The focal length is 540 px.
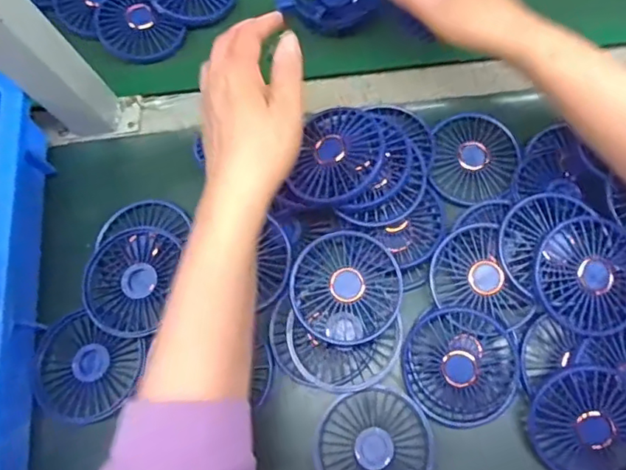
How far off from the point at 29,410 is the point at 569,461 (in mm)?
408

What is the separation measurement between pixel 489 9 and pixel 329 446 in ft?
1.150

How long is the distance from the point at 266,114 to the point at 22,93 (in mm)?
241

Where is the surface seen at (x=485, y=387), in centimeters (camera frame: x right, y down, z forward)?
(13.9, 11.9, 43.0)

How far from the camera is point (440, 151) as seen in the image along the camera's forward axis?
0.468 meters

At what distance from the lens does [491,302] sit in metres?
0.427

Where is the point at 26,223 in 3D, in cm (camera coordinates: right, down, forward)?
(-22.8, -1.2, 46.3)

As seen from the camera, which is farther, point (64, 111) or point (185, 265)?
point (64, 111)

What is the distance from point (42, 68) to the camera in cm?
41.6

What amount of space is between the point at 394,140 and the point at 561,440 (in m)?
0.262

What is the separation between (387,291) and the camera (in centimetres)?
44.4

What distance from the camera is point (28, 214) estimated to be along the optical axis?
1.533ft

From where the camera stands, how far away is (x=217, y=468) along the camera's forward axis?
0.336 metres

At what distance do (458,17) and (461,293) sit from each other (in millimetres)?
215

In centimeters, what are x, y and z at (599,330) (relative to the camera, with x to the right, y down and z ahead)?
(21.5, 7.0, 39.3)

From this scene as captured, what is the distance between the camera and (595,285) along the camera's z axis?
386 mm

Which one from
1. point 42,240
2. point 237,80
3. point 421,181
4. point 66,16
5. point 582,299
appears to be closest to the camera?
point 237,80

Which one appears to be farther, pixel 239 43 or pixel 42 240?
pixel 42 240

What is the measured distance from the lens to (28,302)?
454 millimetres

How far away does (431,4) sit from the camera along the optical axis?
38.1 centimetres

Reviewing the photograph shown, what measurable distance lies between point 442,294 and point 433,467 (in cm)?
12.7

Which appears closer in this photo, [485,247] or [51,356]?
[485,247]

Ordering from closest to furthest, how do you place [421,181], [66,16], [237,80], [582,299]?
[237,80] → [582,299] → [421,181] → [66,16]
